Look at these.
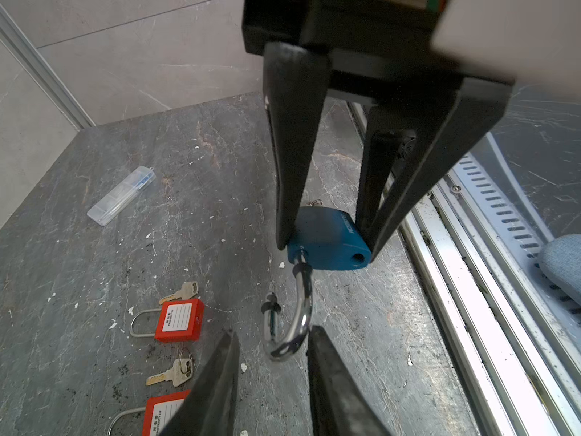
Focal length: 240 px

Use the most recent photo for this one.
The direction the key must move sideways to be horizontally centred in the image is right.
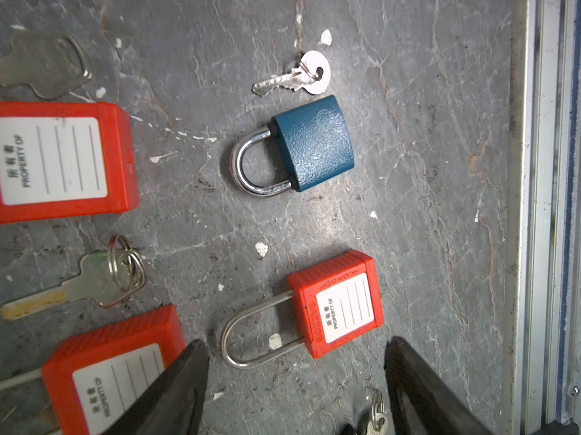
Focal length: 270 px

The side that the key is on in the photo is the left.
